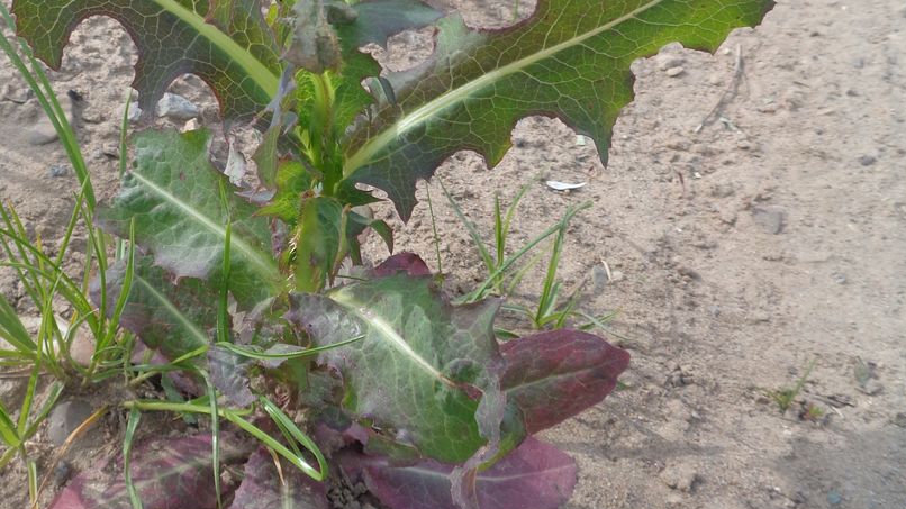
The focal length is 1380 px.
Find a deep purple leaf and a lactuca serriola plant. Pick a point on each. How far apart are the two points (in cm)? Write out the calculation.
Deep purple leaf: pixel (494, 488), depth: about 31.3 cm
Lactuca serriola plant: pixel (300, 81), depth: about 29.8 cm
Difference in the image plane: about 10.2 cm
Depth difference = 31.3 - 29.8 = 1.5 cm
Total distance = sqrt(difference in the image plane^2 + depth difference^2) = sqrt(10.2^2 + 1.5^2) = 10.3 cm
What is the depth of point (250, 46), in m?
0.310
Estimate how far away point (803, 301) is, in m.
0.388
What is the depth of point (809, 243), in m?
0.405
